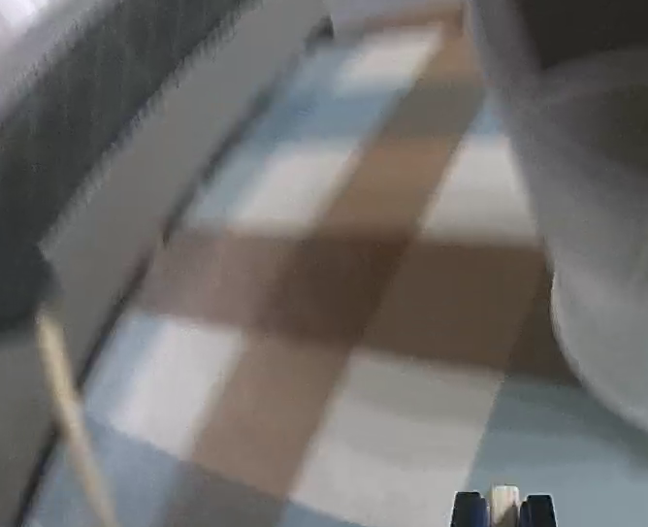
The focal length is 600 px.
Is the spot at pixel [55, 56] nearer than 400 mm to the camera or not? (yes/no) No
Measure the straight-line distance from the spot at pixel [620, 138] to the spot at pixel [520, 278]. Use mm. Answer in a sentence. The spot at pixel [620, 138] and the spot at pixel [520, 278] are 125 mm apart.
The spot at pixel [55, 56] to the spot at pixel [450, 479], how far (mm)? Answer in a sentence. The distance separating the spot at pixel [55, 56] and the spot at pixel [450, 479] is roughly 757 mm.
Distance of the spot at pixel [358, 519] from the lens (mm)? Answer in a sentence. The distance between the lens and the spot at pixel [358, 519] is 195 mm.
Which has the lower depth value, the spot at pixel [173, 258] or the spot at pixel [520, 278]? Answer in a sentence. Of the spot at pixel [173, 258] and the spot at pixel [520, 278], the one in front from the camera's view is the spot at pixel [520, 278].
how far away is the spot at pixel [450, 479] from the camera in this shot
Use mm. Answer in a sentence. Measured from the camera, the spot at pixel [450, 479] is 188 mm away.
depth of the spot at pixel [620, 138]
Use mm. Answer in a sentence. The camera is separated from the spot at pixel [620, 138] by 110 mm.
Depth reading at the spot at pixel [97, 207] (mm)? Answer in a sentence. Relative to the camera, the spot at pixel [97, 207] sits at a depth of 782 mm.
